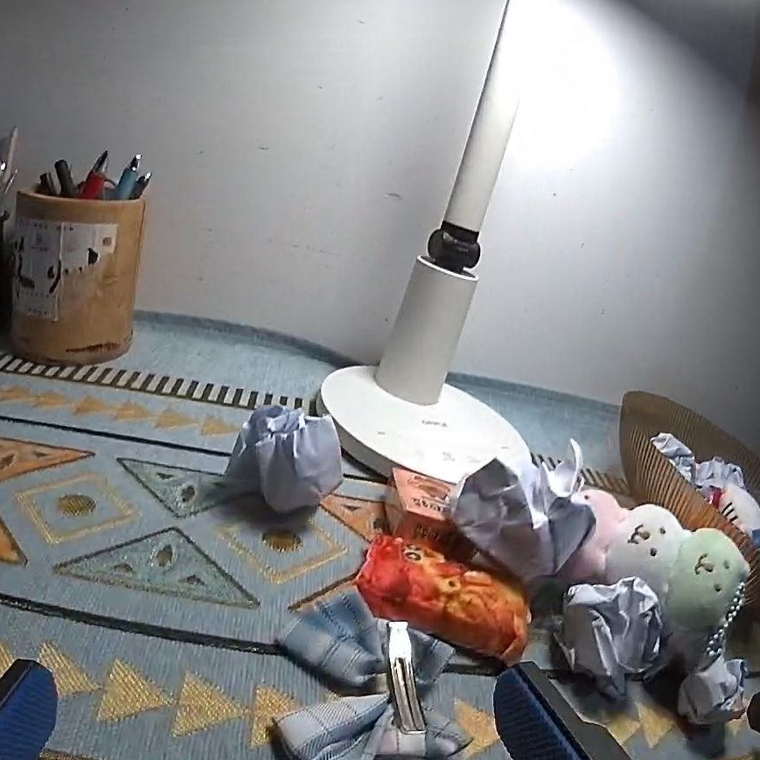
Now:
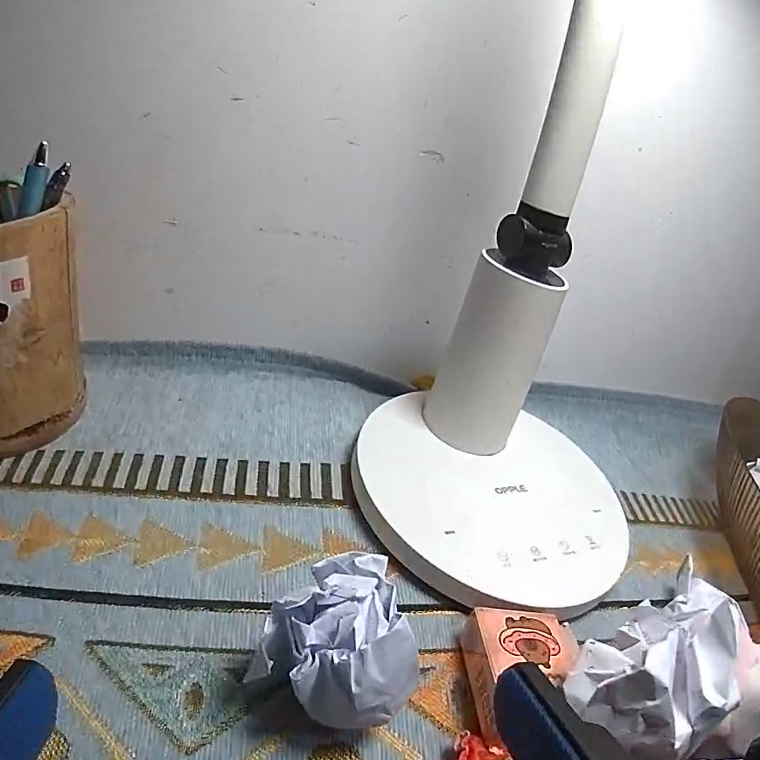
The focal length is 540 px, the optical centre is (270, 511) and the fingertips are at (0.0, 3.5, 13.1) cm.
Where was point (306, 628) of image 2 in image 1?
[269, 421]
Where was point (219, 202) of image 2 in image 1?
[243, 219]
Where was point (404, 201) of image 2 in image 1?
[371, 228]
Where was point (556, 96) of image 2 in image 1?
[469, 146]
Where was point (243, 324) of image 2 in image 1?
[251, 309]
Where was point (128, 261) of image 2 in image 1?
[175, 253]
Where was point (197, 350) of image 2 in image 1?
[215, 325]
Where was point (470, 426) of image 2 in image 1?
[406, 381]
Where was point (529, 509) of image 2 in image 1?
[448, 436]
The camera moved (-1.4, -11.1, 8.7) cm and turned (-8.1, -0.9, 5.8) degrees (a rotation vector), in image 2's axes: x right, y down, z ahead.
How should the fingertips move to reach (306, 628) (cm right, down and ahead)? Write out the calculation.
Same point in image 1: (269, 421)
Lens distortion: small
With the camera's turn undone = (269, 421) rotated by (8.1, 0.9, -5.8) degrees = (264, 340)
Disparity in y = 340 − 628 = -288 px
Pixels from centre = 340 − 511 = -171 px
Depth = (focal length × move down − pixels from centre × move ahead) ÷ disparity = (540 × (-11.1) − (-171) × 8.7) ÷ (-288) = (-5994 − (-1487.7)) ÷ (-288) = -4506.3 ÷ (-288) = 15.6 cm
Right of the camera = (x − centre x) × depth ÷ focal length = (306 − 270) × 15.6 ÷ 540 = 1.0 cm
Down from the camera = (y − centre y) × depth ÷ focal length = (628 − 511) × 15.6 ÷ 540 = 3.4 cm
Offset = (right, down, depth) − fingertips = (1.0, 3.4, 15.6) − (0.0, 3.5, 13.1) = (1.0, -0.1, 2.5) cm
Between the fingers? no
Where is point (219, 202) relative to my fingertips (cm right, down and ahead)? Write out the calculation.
Same point in image 1: (243, 219)
Lens distortion: too large to triangulate
Depth ≈ 25.7 cm
Right of the camera ≈ -2.8 cm
Down from the camera ≈ -16.8 cm
Offset = (right, down, depth) − fingertips = (-2.8, -16.8, 25.7) − (0.0, 3.5, 13.1) = (-2.8, -20.3, 12.6) cm
Between the fingers? no
